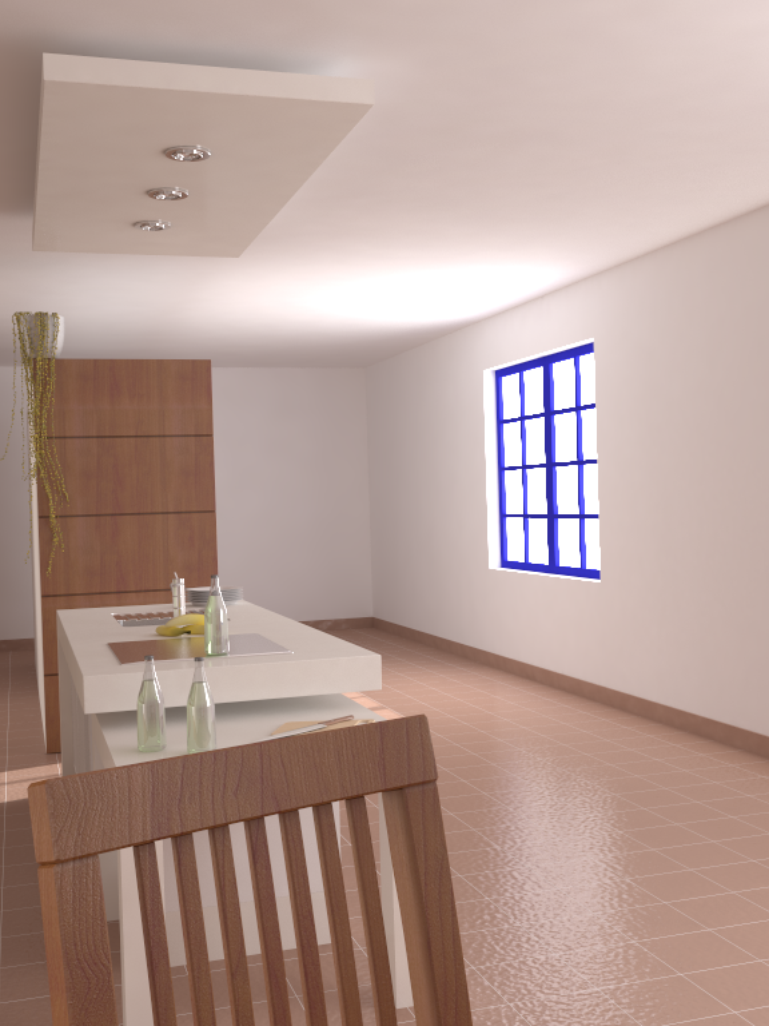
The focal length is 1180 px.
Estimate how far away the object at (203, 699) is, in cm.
284.0
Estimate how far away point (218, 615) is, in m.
3.425
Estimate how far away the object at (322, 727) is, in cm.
310.0
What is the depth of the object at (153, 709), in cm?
290.0
